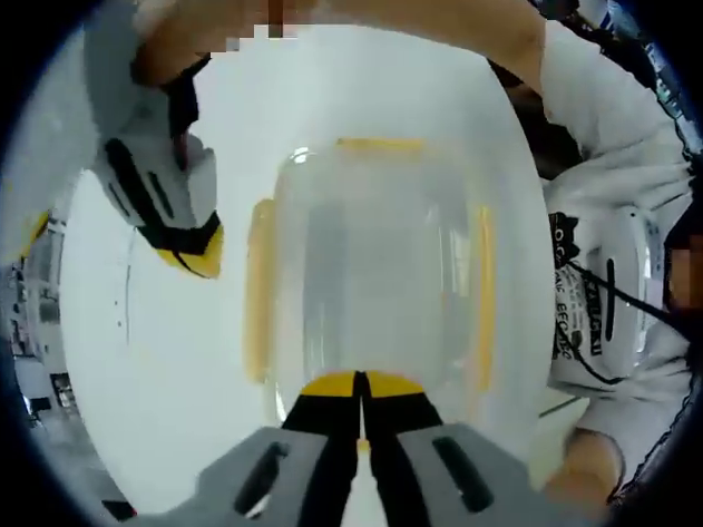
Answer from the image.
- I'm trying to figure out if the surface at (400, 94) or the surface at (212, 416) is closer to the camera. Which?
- The surface at (212, 416)
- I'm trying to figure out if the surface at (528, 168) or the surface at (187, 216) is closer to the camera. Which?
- The surface at (187, 216)
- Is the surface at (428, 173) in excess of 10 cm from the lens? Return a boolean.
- True
